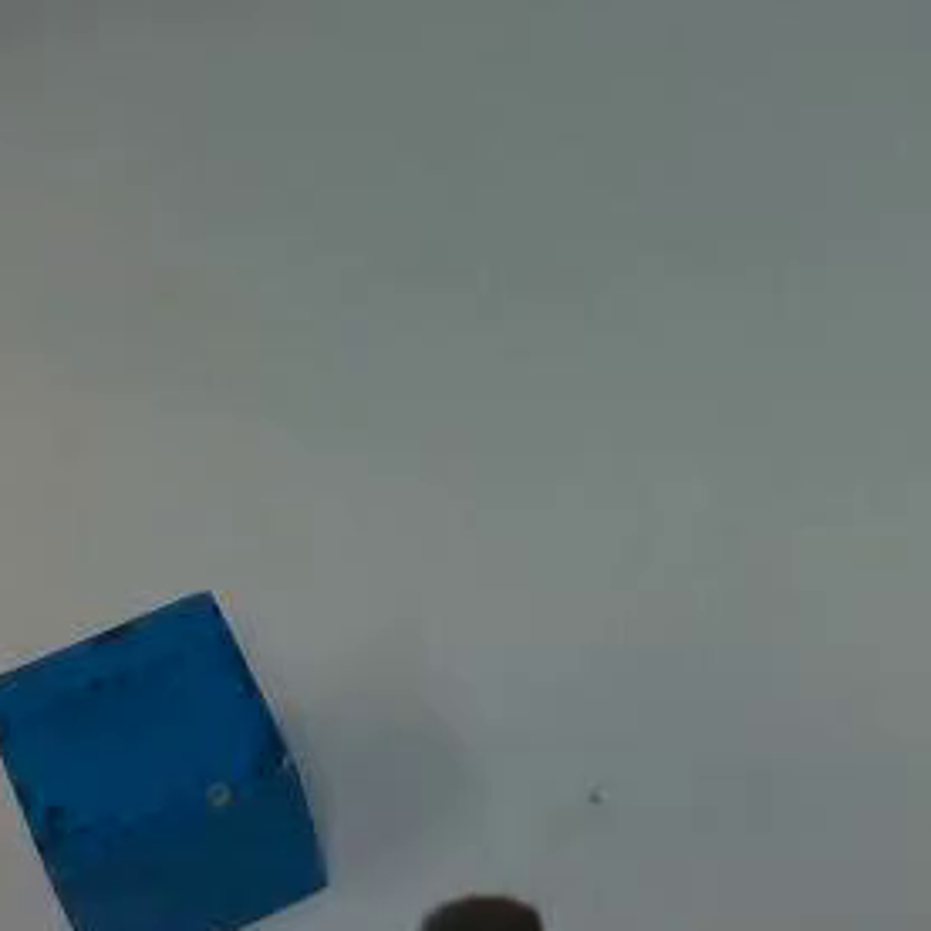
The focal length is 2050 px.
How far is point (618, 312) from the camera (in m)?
0.545
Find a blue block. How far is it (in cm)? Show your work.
Location: (150, 784)
Opposite edges: (31, 841), (282, 734)
Apparent size = sqrt((282 - 31)**2 + (841 - 734)**2) = 273 px
Actual size ~ 5.0 cm
Depth = focal length * actual size / apparent size = 2050 * 5.0 / 273 = 37.5 cm
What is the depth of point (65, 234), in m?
0.570
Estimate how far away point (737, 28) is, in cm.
61.8
